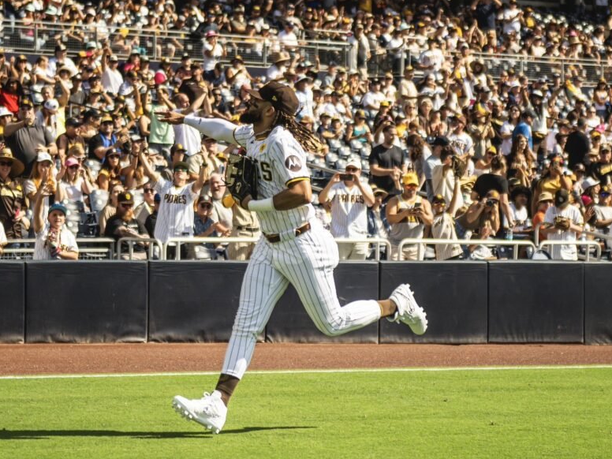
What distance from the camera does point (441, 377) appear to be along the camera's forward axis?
980 centimetres

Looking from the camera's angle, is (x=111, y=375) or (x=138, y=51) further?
(x=138, y=51)

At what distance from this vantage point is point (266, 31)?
2336 centimetres

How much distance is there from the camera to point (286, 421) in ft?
23.9

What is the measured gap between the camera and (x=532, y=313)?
13140 millimetres

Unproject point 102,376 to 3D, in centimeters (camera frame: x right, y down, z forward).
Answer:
(-169, 122, 952)

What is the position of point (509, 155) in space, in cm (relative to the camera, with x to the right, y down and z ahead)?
(333, -121, 1903)

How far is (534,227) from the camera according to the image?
14745 mm

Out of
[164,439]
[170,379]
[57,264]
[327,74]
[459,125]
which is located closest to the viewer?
[164,439]

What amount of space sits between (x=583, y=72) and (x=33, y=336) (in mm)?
18221

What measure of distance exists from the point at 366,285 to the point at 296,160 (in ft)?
20.0

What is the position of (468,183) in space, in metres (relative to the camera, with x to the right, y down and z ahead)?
(2.35, -0.67, 16.81)

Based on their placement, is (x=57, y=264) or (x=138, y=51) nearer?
(x=57, y=264)

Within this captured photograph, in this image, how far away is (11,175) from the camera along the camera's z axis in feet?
44.8

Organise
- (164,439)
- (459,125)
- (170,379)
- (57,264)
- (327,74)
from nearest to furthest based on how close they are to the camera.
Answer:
(164,439), (170,379), (57,264), (459,125), (327,74)

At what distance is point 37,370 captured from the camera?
9.86 m

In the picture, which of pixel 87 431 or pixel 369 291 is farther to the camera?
pixel 369 291

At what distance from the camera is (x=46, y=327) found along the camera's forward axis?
1169 cm

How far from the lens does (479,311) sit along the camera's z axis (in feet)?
42.8

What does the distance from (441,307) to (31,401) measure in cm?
601

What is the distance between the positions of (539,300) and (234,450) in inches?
297

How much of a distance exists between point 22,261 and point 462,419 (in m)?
5.72

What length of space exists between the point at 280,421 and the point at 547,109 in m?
16.9
